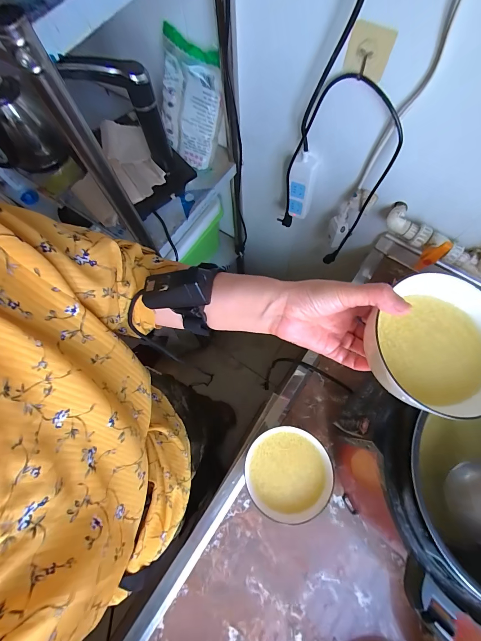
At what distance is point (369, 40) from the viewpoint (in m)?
0.38

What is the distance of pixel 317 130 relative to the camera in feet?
1.67

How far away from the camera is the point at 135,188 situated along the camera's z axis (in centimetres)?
57.7

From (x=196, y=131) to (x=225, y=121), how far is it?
79 mm

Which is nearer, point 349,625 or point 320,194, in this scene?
point 349,625

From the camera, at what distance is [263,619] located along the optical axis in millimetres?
449

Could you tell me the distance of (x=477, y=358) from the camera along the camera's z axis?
0.865 ft

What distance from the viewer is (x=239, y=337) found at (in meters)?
1.24

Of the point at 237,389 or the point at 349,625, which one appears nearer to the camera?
the point at 349,625

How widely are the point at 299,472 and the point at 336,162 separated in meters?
0.58

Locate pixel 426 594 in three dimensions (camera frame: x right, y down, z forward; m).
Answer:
(0.176, 0.260, 0.272)

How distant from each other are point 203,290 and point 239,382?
41.73 inches

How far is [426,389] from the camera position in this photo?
26.7 cm

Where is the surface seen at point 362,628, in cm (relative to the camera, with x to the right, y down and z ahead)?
(18.9, 47.6, 44.4)

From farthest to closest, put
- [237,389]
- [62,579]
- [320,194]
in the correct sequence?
[237,389] > [320,194] > [62,579]

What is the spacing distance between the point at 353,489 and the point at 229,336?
81.9 centimetres

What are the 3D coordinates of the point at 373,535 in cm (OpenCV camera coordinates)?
(22.2, 36.0, 48.1)

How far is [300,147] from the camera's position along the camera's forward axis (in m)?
0.55

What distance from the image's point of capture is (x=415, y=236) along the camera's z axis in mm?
533

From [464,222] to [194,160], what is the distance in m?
0.57

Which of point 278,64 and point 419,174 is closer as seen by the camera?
point 419,174

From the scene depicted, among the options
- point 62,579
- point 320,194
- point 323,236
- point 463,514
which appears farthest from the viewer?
point 323,236

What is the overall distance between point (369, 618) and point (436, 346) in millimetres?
470
